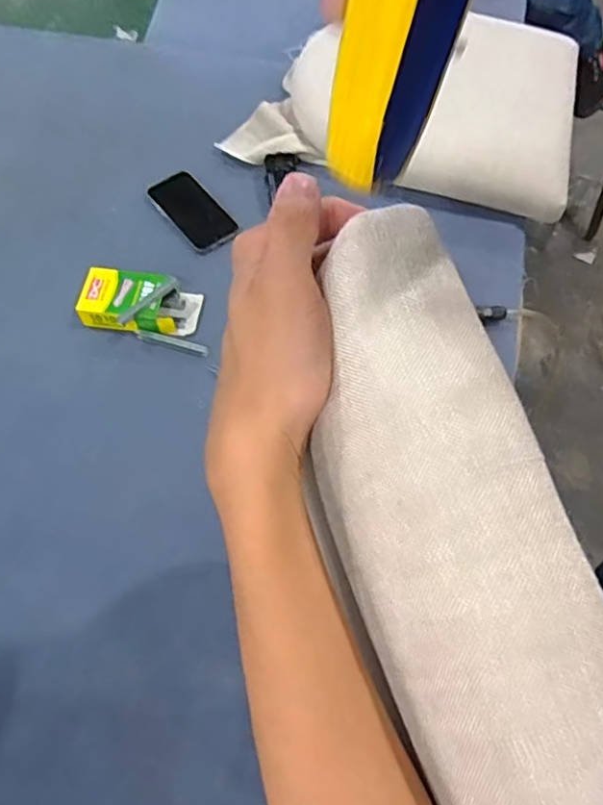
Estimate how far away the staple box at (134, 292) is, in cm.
80.4
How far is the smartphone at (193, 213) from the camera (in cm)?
90.0
